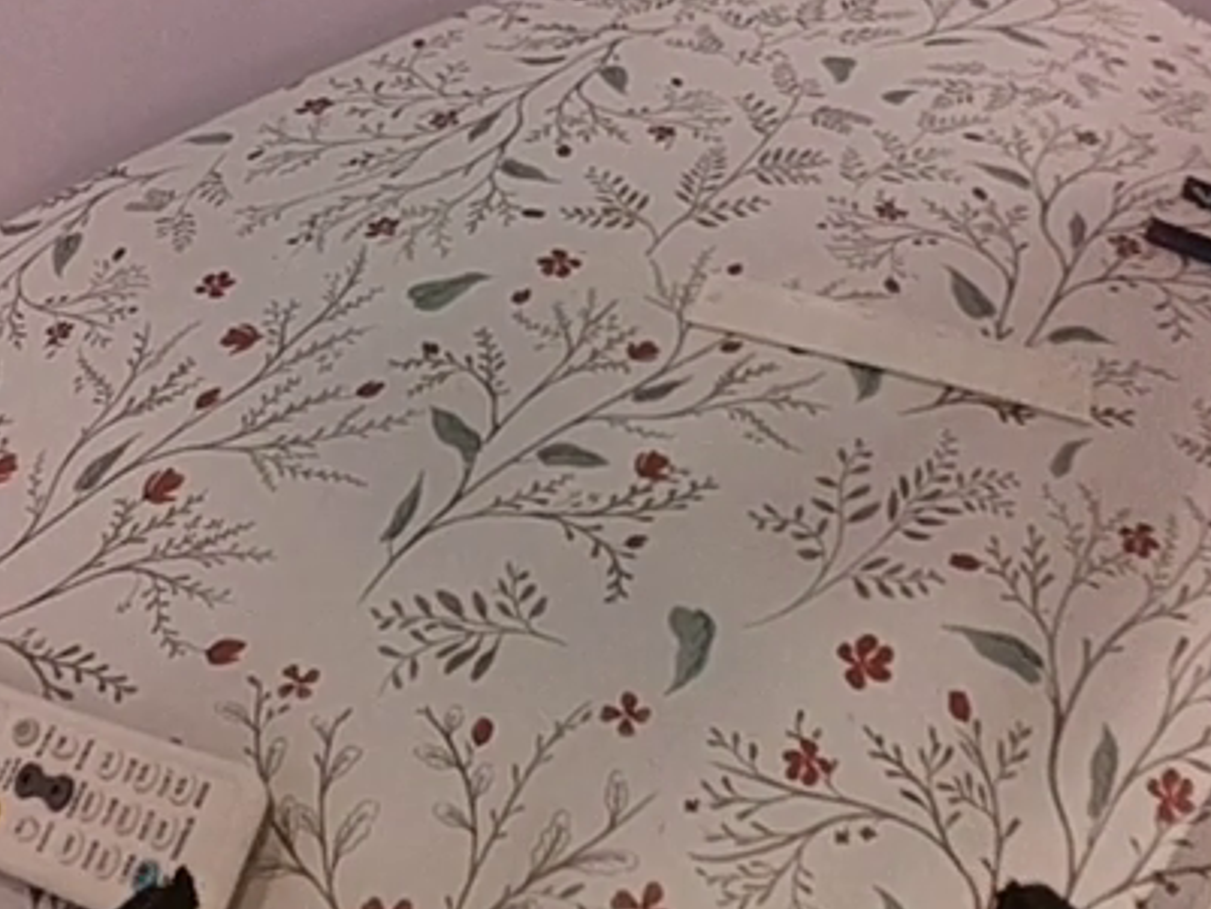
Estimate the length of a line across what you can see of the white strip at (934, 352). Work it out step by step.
Actual size ≈ 14.6 cm
Edge pixels: (706, 296), (1090, 391)
Apparent size = √((1090 - 706)² + (391 - 296)²) = 396 px
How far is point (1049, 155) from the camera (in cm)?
44.7
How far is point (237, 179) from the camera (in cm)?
46.0
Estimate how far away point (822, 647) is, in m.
0.279
